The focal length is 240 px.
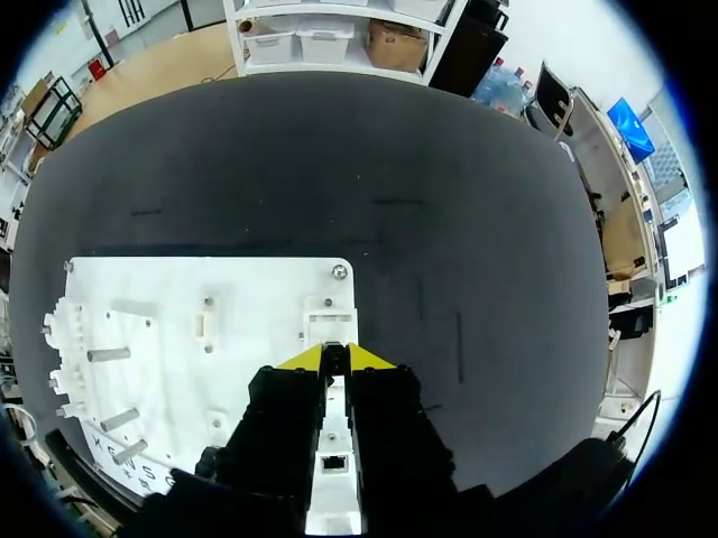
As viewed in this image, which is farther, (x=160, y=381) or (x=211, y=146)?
(x=211, y=146)

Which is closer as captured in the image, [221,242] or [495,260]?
[221,242]

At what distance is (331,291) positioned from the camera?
144 millimetres

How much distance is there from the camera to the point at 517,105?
42.17 inches

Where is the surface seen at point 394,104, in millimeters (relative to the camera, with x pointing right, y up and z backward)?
(50, 161, -201)

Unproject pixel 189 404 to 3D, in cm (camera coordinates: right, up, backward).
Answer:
(-10.7, -9.7, -11.4)

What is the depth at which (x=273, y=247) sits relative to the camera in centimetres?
15.3

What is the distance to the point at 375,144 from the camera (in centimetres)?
18.4

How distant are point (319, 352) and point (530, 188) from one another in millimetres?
277

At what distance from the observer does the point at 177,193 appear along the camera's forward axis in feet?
0.50

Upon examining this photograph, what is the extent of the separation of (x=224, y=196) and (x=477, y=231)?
0.667 ft

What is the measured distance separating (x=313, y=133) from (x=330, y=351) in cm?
16.9

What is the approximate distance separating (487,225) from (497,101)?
1728 mm

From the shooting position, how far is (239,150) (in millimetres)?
168

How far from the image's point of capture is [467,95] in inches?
44.10

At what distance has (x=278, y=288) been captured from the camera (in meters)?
0.14

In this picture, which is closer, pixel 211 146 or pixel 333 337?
pixel 333 337

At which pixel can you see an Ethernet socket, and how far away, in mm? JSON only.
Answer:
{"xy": [333, 460], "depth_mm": 106}
